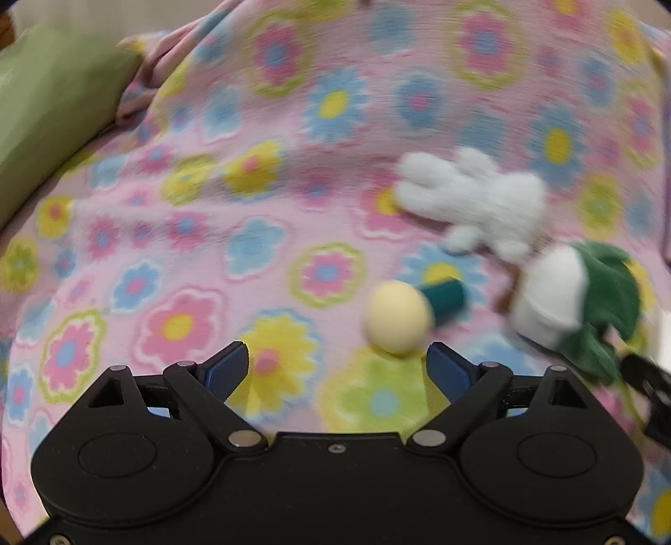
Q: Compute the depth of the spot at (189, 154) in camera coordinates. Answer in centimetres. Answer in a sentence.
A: The spot at (189, 154) has a depth from the camera of 25.8 cm.
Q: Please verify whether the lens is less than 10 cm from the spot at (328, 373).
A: no
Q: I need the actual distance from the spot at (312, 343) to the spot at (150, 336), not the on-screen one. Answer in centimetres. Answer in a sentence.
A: Going straight from the spot at (312, 343) to the spot at (150, 336) covers 10.7 cm.
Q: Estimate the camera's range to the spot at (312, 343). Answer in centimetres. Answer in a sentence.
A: The range from the camera to the spot at (312, 343) is 17.0 cm.
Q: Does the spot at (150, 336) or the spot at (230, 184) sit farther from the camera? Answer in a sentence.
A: Between the spot at (150, 336) and the spot at (230, 184), the more distant from the lens is the spot at (230, 184).
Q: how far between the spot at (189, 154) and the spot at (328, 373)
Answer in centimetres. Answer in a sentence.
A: The spot at (328, 373) lies at a distance from the spot at (189, 154) of about 23.7 cm.
